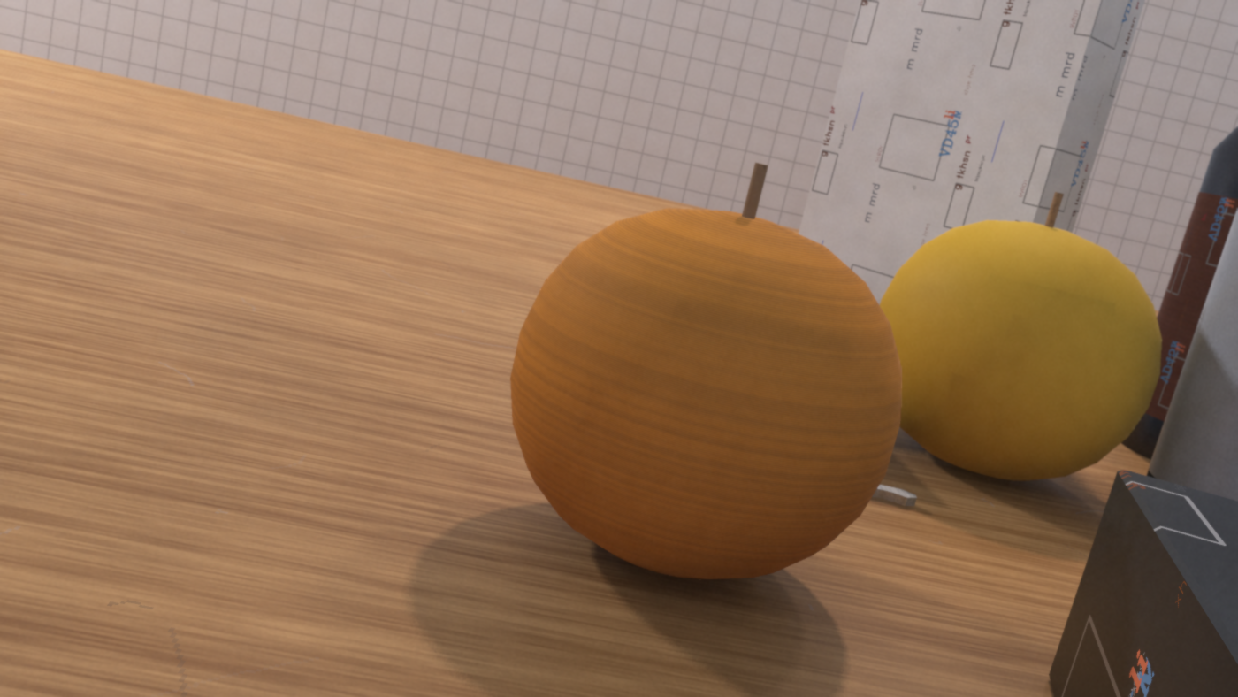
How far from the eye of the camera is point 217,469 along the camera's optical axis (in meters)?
0.225

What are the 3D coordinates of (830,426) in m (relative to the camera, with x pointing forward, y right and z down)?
(0.196, 0.035, 0.013)

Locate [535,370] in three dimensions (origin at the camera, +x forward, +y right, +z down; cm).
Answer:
(20.8, -1.5, 0.4)

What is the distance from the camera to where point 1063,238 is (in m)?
0.331

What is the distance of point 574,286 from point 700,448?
0.038 meters

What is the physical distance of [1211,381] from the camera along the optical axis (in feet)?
1.038

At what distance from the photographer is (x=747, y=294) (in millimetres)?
196

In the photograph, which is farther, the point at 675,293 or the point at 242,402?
the point at 242,402

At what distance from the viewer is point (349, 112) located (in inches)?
39.59

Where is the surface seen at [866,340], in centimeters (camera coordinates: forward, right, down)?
(20.3, 4.3, -0.1)

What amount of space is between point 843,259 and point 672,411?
280mm

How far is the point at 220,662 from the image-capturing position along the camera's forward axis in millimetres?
160

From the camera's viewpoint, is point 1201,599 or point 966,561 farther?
point 966,561

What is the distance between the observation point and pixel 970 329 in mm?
319

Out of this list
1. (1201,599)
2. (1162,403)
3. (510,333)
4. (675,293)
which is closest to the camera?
(1201,599)

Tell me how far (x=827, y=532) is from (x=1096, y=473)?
21.7cm

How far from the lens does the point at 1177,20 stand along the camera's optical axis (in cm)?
101.4

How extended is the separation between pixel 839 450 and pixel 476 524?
73mm

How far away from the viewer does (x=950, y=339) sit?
1.057 ft

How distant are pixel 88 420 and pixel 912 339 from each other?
0.213 meters

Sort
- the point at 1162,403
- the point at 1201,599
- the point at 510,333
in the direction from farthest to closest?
the point at 1162,403 > the point at 510,333 > the point at 1201,599

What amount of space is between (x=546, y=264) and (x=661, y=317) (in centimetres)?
35.4
